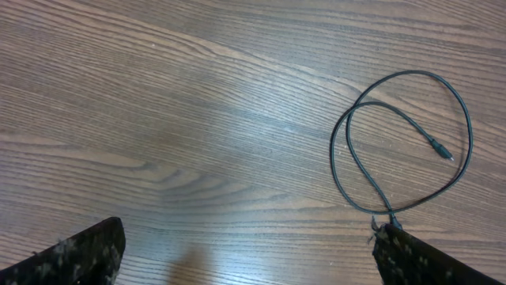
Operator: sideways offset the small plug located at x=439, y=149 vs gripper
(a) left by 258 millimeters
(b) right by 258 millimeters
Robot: (b)
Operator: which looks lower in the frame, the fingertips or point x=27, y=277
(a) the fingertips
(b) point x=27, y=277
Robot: (b)
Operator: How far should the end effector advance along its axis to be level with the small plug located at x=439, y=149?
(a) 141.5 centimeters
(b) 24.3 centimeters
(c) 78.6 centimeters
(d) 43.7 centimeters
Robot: (b)
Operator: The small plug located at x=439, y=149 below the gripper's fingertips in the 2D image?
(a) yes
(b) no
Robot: (b)
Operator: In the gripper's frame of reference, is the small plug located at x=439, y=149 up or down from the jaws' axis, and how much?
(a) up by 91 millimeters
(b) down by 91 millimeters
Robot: (b)
